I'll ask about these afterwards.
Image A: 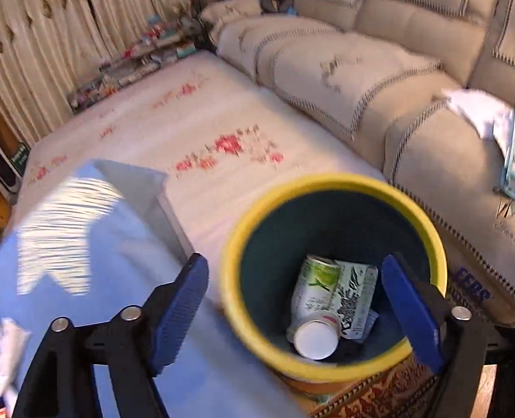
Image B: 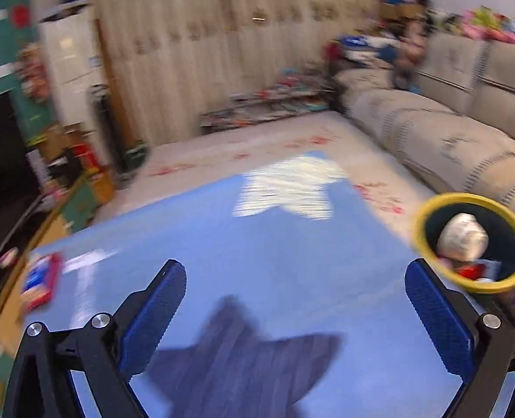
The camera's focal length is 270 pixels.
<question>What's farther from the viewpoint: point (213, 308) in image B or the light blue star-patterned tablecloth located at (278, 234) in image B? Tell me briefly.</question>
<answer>My answer is the light blue star-patterned tablecloth located at (278, 234) in image B.</answer>
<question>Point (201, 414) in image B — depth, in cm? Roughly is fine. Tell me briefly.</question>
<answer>Close to 19 cm.</answer>
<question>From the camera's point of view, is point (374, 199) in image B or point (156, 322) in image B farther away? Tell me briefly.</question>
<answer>Point (374, 199) in image B is more distant.</answer>
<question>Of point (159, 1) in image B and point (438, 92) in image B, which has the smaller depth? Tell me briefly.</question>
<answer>It looks like point (438, 92) in image B is nearer.</answer>
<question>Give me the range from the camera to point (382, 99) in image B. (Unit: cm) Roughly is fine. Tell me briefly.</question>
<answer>It's about 153 cm away.</answer>
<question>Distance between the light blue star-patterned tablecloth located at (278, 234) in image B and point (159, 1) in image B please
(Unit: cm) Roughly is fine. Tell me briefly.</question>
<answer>Just about 276 cm.</answer>
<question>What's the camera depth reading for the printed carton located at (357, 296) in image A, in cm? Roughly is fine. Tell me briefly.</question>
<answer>I'd estimate 37 cm.</answer>
